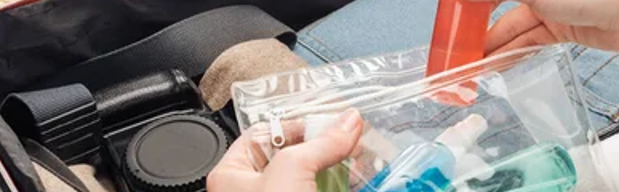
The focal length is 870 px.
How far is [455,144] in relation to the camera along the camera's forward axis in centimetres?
48

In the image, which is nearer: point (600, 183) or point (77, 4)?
point (600, 183)

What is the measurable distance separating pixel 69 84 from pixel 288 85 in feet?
0.72

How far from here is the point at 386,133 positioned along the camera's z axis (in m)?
0.49

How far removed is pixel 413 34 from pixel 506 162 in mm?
288

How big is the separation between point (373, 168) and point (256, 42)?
0.81 feet

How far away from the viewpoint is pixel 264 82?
536 mm

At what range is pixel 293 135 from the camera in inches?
18.6

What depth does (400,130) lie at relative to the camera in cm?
50

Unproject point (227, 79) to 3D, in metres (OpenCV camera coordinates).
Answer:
(-0.06, -0.01, 0.69)

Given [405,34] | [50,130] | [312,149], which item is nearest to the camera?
[312,149]

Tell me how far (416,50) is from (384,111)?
0.30 feet

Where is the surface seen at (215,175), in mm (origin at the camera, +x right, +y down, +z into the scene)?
(-48, 41, 452)

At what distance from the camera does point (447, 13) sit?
509mm

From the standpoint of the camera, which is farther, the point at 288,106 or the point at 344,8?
the point at 344,8

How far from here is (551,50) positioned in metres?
0.54

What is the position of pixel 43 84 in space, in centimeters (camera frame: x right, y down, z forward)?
(-20, -1, 67)

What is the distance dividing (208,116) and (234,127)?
21mm

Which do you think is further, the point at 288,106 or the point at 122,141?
the point at 122,141

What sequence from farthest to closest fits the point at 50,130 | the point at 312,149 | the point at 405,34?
the point at 405,34, the point at 50,130, the point at 312,149

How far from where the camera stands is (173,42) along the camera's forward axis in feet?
2.24

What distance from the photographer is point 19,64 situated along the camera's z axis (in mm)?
644

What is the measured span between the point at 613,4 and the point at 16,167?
13.8 inches
